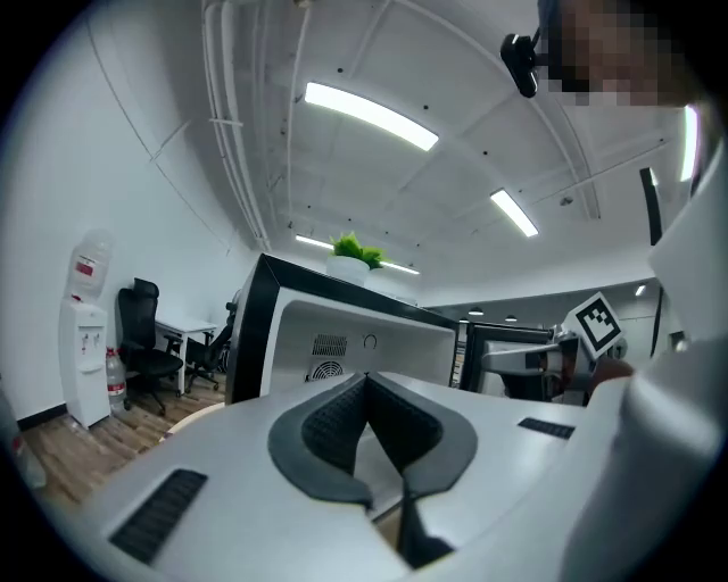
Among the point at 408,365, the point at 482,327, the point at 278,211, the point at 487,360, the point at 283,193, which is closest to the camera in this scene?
the point at 487,360

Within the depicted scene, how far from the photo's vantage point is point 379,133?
6.254 ft

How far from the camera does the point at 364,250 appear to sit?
1.272 feet

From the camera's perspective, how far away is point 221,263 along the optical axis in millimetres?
2615

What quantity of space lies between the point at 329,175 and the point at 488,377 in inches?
137.82

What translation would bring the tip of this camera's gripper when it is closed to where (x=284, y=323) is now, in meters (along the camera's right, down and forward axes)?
(-0.165, 0.013, 0.208)

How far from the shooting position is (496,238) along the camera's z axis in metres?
3.28

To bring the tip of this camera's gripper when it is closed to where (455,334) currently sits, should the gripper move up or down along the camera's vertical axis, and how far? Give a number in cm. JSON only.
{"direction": "down", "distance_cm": 5.0}

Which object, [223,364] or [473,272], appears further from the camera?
[473,272]

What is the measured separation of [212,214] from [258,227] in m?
1.10

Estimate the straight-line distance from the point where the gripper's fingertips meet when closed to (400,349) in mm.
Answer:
369

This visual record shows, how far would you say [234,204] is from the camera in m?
2.54

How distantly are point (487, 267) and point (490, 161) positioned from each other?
246.4cm

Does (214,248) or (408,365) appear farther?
(214,248)

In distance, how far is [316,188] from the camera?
3.12 meters

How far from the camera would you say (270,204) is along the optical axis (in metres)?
3.16

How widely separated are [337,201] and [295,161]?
1210 millimetres

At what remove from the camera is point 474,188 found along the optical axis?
94.45 inches

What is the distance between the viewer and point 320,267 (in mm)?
4842

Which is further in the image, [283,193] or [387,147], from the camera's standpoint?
[283,193]

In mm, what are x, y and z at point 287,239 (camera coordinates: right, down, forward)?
(-2188, -1436, 4535)

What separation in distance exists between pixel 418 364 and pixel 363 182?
10.816 feet

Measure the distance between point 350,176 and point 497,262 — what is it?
3.67 m

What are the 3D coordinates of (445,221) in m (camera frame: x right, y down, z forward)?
(1.769, -1.506, 3.411)

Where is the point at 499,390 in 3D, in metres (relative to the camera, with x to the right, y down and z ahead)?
(0.303, 0.226, 0.293)

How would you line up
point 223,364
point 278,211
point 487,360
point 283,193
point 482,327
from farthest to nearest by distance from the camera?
point 278,211 > point 283,193 > point 223,364 > point 482,327 > point 487,360

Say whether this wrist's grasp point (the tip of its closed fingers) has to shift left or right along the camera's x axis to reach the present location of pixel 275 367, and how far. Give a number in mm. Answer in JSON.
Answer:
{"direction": "left", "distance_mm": 181}
